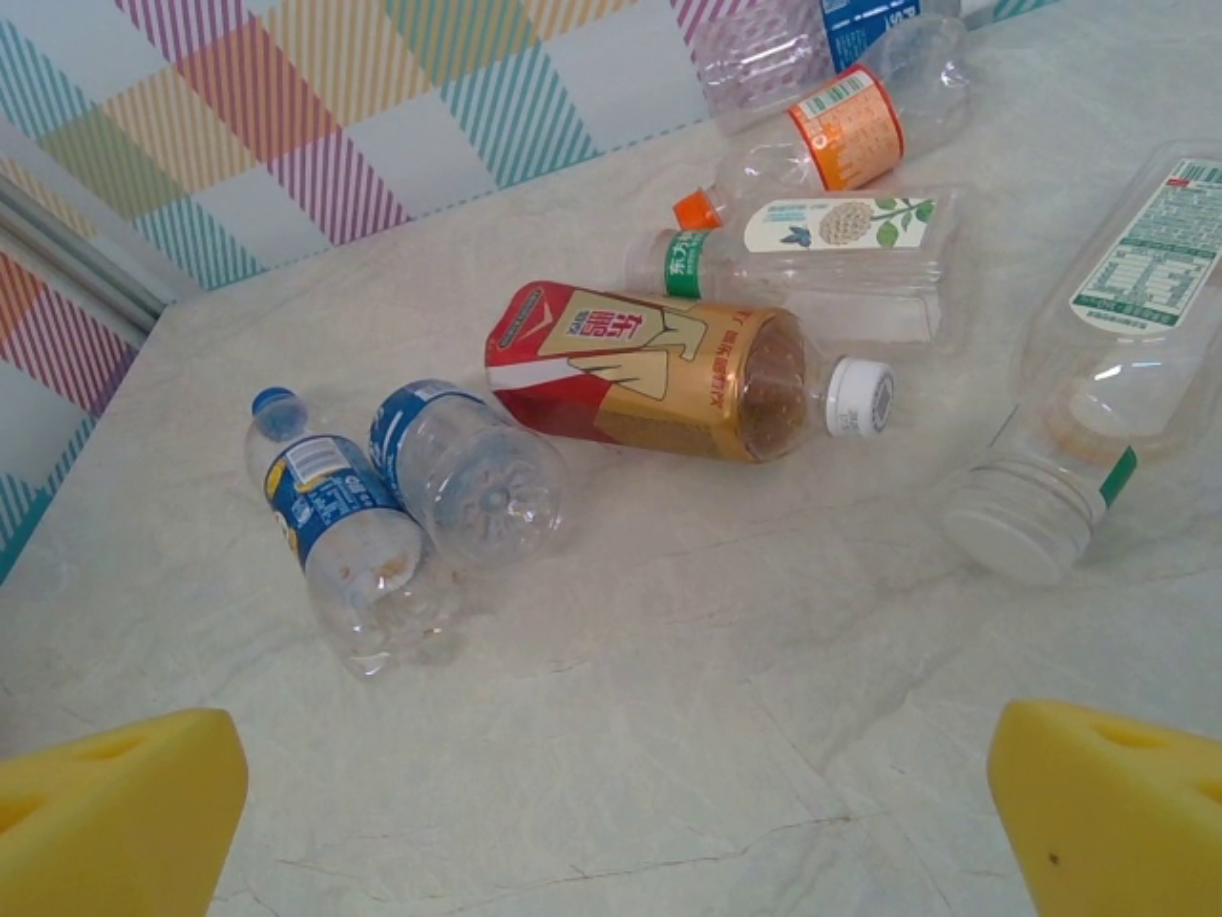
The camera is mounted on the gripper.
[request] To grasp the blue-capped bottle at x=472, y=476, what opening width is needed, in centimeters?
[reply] about 6.1 centimeters
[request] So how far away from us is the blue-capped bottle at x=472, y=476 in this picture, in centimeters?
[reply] about 30.7 centimeters
